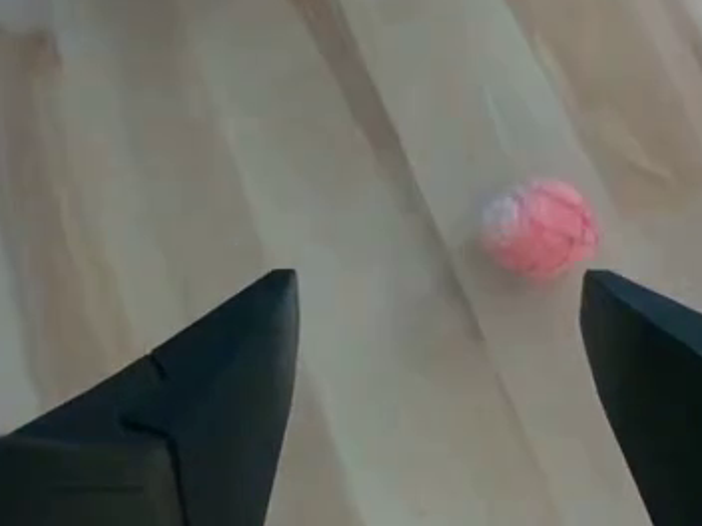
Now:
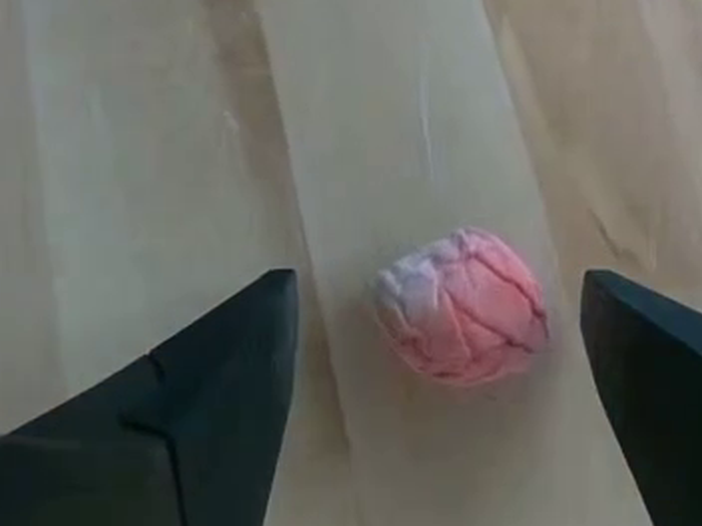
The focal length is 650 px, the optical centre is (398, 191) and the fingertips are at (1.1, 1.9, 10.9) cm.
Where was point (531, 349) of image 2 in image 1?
[586, 243]
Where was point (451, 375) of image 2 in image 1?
[537, 268]
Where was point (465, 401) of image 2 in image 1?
[549, 284]
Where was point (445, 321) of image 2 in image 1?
[527, 234]
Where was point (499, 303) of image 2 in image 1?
[561, 217]
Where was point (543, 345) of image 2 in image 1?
[594, 239]
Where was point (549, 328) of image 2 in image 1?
[595, 228]
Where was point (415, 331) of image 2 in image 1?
[509, 243]
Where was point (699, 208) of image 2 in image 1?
[698, 134]
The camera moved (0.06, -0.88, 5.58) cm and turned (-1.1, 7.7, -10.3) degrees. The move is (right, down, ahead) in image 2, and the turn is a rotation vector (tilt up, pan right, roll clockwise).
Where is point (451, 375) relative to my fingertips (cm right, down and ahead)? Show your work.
Match in image 1: (537, 268)
Lens distortion: small
With the camera's turn undone = (537, 268) rotated by (1.1, -7.7, 10.3) degrees = (433, 270)
Parallax in y = 270 - 375 = -105 px
Pixels from centre = 270 - 191 = 79 px
Depth = (focal length * move down - pixels from centre * move ahead) / parallax = (650 * (-0.88) - 79 * 5.58) / (-105) = (-572 - 440.82) / (-105) = -1012.82 / (-105) = 9.6 cm
Right of the camera = (x - centre x) * depth / focal length = (451 - 398) * 9.6 / 650 = 0.8 cm
Down from the camera = (y - centre y) * depth / focal length = (375 - 191) * 9.6 / 650 = 2.7 cm
Offset = (right, down, depth) - fingertips = (0.8, 2.7, 9.6) - (1.1, 1.9, 10.9) = (-0.3, 0.8, -1.3) cm
Between the fingers? yes
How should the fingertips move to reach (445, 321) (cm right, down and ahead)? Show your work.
Match in image 1: (527, 234)
Lens distortion: small
With the camera's turn undone = (527, 234) rotated by (1.1, -7.7, 10.3) degrees = (430, 235)
Parallax in y = 235 - 321 = -86 px
Pixels from centre = 235 - 191 = 44 px
Depth = (focal length * move down - pixels from centre * move ahead) / parallax = (650 * (-0.88) - 44 * 5.58) / (-86) = (-572 - 245.52) / (-86) = -817.52 / (-86) = 9.5 cm
Right of the camera = (x - centre x) * depth / focal length = (445 - 398) * 9.5 / 650 = 0.7 cm
Down from the camera = (y - centre y) * depth / focal length = (321 - 191) * 9.5 / 650 = 1.9 cm
Offset = (right, down, depth) - fingertips = (0.7, 1.9, 9.5) - (1.1, 1.9, 10.9) = (-0.4, 0.0, -1.4) cm
Between the fingers? yes
